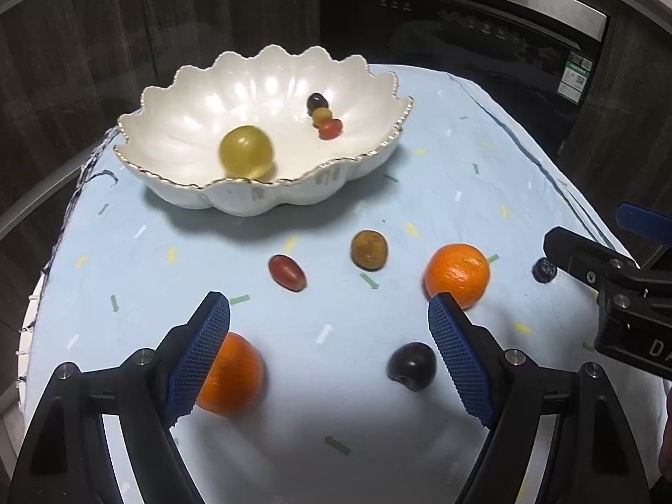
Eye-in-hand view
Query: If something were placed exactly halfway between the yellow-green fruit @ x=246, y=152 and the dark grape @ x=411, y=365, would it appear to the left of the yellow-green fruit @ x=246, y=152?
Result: no
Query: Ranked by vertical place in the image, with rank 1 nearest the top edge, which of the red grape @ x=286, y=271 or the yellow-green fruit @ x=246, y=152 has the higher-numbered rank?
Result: the red grape
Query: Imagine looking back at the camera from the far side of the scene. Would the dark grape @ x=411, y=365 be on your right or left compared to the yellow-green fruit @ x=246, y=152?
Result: left
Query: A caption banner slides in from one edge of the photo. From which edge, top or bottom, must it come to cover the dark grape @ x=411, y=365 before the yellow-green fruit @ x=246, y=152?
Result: bottom
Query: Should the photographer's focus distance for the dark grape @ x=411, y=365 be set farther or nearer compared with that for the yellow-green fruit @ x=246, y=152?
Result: nearer
